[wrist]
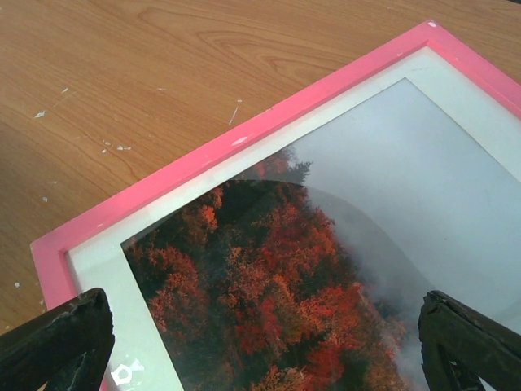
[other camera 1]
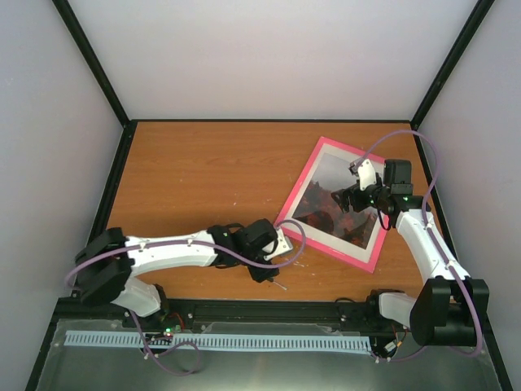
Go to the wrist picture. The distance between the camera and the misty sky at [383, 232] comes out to 0.251 m.
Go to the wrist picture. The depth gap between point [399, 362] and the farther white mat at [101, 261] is 0.048 m.
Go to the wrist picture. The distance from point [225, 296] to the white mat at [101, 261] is 0.109 m.
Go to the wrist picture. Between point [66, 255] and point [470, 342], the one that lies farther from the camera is point [66, 255].
